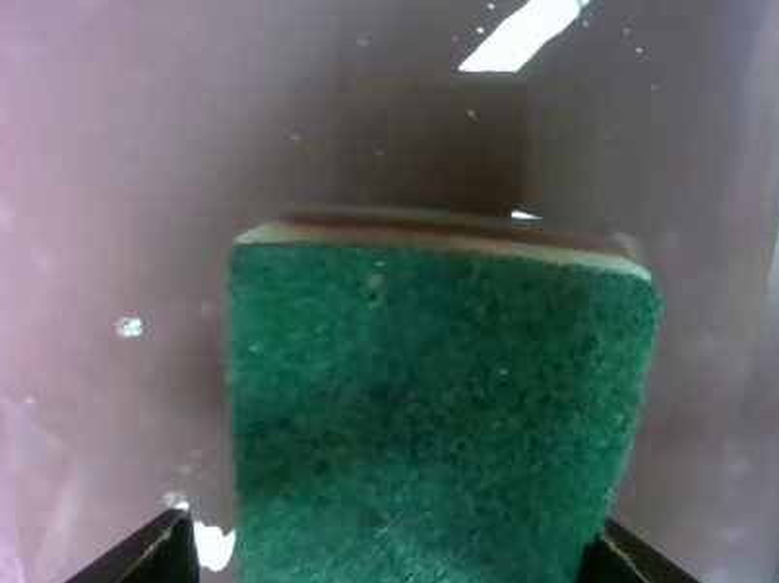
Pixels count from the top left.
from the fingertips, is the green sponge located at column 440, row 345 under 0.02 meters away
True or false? false
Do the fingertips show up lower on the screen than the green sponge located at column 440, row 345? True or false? true
